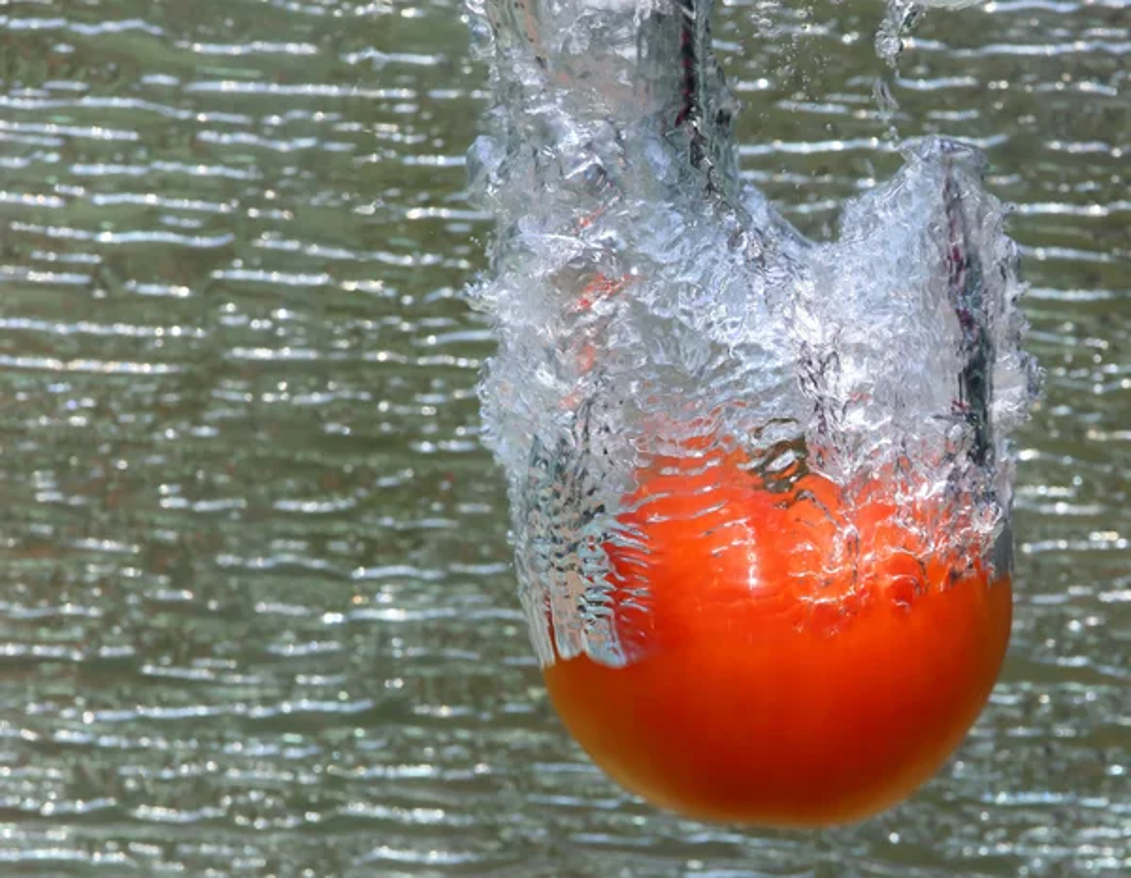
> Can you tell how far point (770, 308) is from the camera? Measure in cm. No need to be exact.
27 cm
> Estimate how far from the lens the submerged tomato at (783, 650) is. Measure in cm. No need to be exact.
27 cm
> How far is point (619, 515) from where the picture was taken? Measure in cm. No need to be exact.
28 cm
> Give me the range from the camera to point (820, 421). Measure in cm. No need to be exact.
27 cm
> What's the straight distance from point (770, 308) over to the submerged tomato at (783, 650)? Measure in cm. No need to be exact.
5 cm
